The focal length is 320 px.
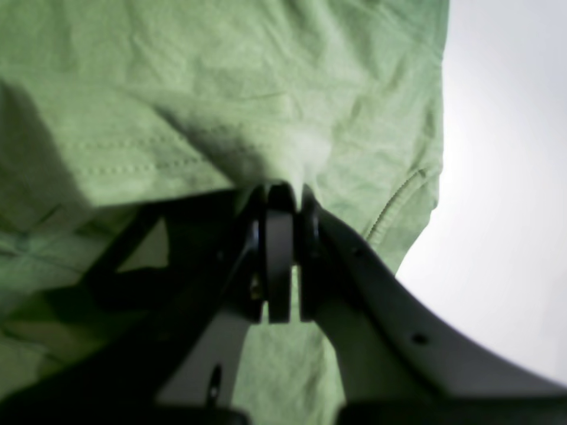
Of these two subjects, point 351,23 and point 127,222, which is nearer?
point 127,222

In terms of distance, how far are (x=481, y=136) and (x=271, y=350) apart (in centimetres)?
19.0

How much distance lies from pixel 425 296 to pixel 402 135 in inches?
3.85

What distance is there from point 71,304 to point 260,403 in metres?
0.097

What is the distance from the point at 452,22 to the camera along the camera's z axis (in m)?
0.200

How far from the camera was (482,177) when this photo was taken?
0.215m

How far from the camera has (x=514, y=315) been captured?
0.763 ft

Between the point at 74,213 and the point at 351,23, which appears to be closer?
the point at 74,213

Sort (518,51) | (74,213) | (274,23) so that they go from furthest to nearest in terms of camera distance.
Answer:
(518,51)
(274,23)
(74,213)

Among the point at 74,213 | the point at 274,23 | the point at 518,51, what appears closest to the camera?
the point at 74,213

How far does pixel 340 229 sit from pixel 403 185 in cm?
10.6

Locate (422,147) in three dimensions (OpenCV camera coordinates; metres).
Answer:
(0.081, -0.038, 0.188)

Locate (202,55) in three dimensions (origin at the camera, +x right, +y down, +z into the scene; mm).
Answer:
(-36, -70, 144)

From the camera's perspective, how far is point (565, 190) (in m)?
0.254

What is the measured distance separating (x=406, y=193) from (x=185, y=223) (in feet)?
0.404

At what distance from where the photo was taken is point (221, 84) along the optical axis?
5.79 inches

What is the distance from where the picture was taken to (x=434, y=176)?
0.192 meters

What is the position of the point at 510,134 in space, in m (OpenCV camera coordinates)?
(0.160, -0.055, 0.225)

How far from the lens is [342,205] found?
0.559ft

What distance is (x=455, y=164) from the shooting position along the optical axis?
0.204 metres

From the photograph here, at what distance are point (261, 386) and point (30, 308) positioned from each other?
0.336 ft

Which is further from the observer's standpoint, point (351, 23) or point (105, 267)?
point (351, 23)

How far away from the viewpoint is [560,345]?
257 millimetres
